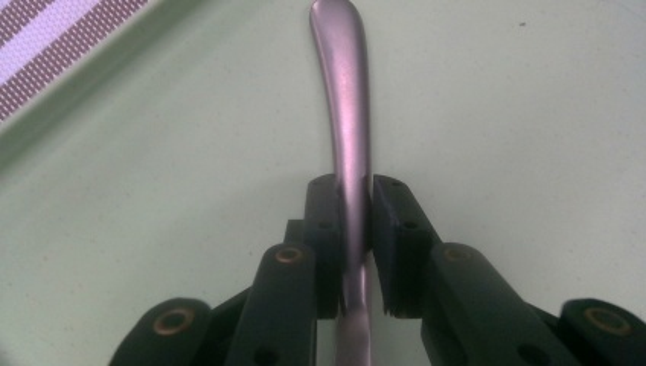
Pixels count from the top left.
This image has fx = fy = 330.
The spot at pixel (153, 264) is how far from the spot at pixel (351, 174) in mm?
72
Pick the nearer of the spot at pixel (64, 134) and the spot at pixel (288, 308).
spot at pixel (288, 308)
What's the camera's distance to the spot at pixel (153, 264) in mm?
109
